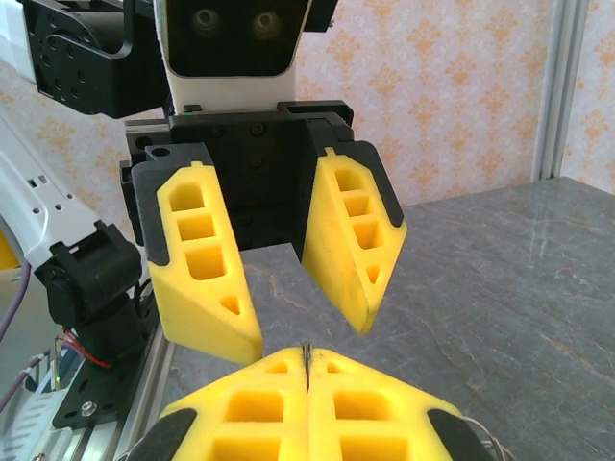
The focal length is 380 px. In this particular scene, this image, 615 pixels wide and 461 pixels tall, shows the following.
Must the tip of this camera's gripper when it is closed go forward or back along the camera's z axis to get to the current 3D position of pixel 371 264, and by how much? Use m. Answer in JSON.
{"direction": "forward", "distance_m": 0.031}

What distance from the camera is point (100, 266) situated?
1.208 ft

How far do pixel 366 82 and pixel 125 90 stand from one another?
20.70 inches

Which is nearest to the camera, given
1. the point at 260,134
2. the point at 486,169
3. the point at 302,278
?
the point at 260,134

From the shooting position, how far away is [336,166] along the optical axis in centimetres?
14.2

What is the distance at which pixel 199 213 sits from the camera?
11.7 cm

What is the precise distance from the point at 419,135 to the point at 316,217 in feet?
2.065

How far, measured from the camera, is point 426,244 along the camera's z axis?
1.863 ft

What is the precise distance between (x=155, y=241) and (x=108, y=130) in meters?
0.619

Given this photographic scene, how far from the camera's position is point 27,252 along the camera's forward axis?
345mm

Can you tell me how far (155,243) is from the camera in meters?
0.109

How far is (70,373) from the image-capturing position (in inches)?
16.41

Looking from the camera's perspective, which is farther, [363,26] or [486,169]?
[486,169]

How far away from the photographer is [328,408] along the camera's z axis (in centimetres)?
6.4

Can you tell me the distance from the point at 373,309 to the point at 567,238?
21.04 inches

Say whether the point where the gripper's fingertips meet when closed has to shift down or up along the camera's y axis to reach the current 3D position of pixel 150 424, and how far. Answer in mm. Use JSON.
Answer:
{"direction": "down", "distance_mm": 150}

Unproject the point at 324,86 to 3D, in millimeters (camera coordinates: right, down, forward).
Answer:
(23, -246, 657)

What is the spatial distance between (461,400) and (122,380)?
1.095ft

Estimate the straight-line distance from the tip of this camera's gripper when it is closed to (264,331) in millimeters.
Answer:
363

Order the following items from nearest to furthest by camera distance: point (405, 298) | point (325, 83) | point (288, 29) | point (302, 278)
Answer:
1. point (288, 29)
2. point (405, 298)
3. point (302, 278)
4. point (325, 83)

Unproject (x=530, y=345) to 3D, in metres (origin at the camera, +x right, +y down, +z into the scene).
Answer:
(0.217, 0.117, 0.368)

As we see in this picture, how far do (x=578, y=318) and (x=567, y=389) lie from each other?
104 mm

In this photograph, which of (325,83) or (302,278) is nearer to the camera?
(302,278)

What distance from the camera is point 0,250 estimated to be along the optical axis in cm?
65.7

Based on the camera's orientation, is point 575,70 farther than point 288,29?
Yes

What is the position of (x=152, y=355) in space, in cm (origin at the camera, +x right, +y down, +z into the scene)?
(-18.0, 14.5, 42.1)

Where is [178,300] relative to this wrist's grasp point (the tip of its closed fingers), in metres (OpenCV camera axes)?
(-0.038, -0.014, 0.013)
